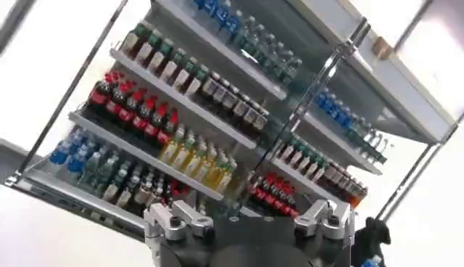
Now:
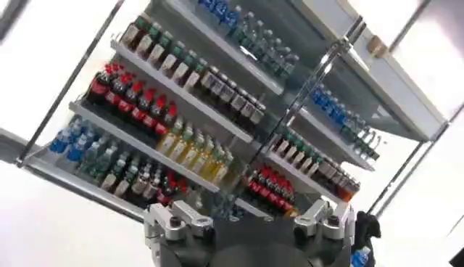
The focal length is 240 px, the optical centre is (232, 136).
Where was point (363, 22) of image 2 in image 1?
[367, 24]
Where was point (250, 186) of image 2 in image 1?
[255, 194]
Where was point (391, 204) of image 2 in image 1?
[399, 207]
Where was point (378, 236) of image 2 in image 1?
[388, 241]
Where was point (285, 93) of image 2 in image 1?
[288, 98]
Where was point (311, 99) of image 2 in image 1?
[315, 103]
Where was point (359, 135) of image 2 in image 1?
[366, 138]
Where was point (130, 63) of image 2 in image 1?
[130, 71]
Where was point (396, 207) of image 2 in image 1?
[405, 210]
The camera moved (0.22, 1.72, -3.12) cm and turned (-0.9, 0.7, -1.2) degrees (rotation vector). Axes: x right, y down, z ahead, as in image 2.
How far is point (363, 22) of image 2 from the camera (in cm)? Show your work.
In image 1: (367, 24)
Lens distortion: small
Corrected for the turn = (367, 24) rotated by (0.9, -0.7, 1.2) degrees = (366, 23)
Disparity in x = 366 - 363 = 3 px, too small to triangulate
Depth ~ 134.0 cm
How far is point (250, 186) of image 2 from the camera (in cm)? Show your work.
In image 1: (255, 194)
Lens distortion: small
Corrected for the turn = (255, 194) rotated by (0.9, -0.7, 1.2) degrees = (251, 190)
Disparity in y = 190 - 186 = 4 px, too small to triangulate
Depth ~ 151.7 cm
